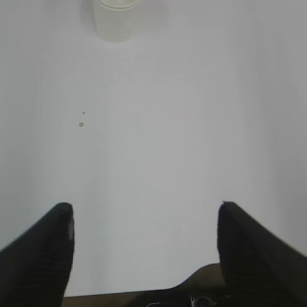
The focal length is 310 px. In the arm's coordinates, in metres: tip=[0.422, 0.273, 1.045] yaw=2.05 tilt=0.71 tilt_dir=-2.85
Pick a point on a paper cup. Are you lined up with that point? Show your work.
Paper cup: at (113, 19)
Going straight down, the gripper lands at: (105, 243)
Gap right in the picture ≈ -0.006 m (as if seen from straight overhead; perspective puts the point's pixel right of the landing spot)
Gap up in the picture ≈ 0.281 m
Picture right, in the arm's axes = (cos(yaw), sin(yaw)) = (cos(2.05), sin(2.05)) = (-0.461, 0.887)
Picture up, in the arm's axes = (-sin(yaw), cos(yaw)) = (-0.887, -0.461)
Move = gap right × picture right + gap up × picture up = -0.006 × (-0.461, 0.887) + 0.281 × (-0.887, -0.461) = (-0.246, -0.135) m
Target = tip + move = (0.422, 0.273) + (-0.246, -0.135) = (0.176, 0.138) m
Length of the move = √((-0.246)² + (-0.135)²) = 0.281 m
Lined up (within 0.02 m)? 0.281 ≥ 0.02, so no
